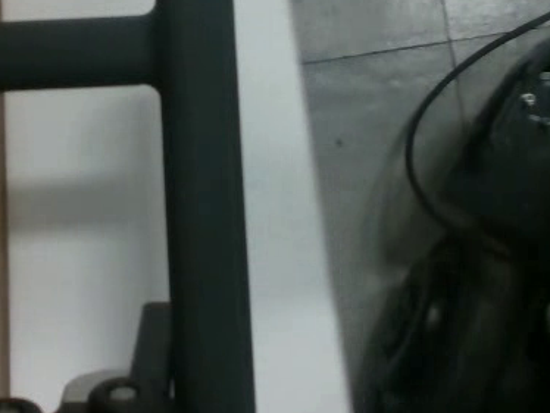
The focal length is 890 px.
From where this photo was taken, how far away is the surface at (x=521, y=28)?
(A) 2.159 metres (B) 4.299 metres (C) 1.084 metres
C
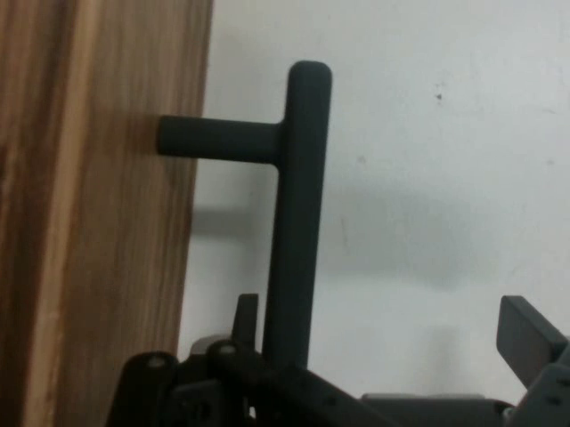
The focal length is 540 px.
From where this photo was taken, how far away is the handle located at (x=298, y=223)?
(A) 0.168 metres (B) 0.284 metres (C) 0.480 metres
A
